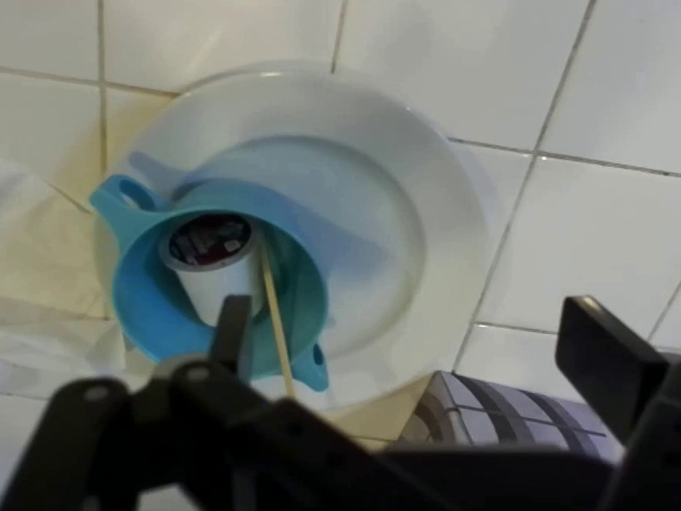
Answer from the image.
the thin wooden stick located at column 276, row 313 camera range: 277 mm
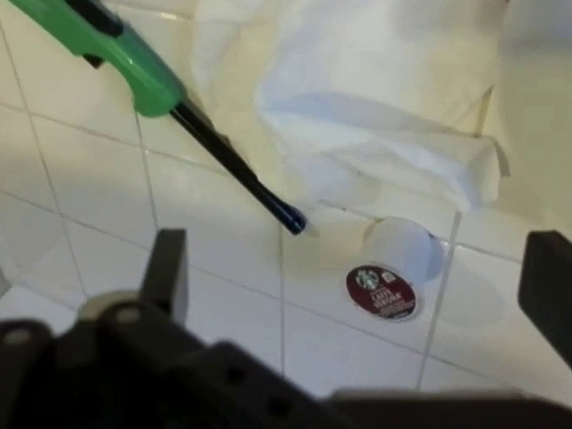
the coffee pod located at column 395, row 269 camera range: 341 mm
